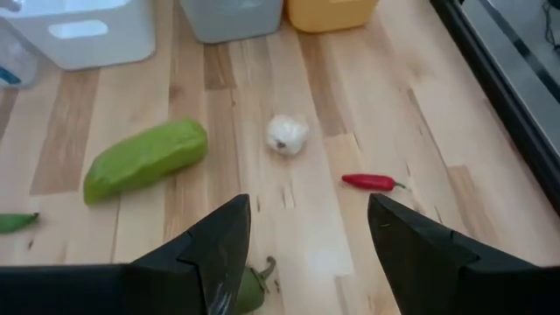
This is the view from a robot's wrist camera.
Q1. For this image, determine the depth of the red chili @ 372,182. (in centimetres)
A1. 29.1 centimetres, roughly.

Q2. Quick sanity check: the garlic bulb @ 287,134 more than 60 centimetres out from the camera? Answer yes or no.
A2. no

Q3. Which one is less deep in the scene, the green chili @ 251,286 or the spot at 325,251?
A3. Should be the green chili @ 251,286.

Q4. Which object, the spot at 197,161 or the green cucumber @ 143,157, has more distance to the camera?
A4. It would be the spot at 197,161.

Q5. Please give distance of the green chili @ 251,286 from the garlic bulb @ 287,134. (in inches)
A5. Roughly 5.6 inches.

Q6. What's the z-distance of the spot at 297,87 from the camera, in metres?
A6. Maybe 0.357 metres.

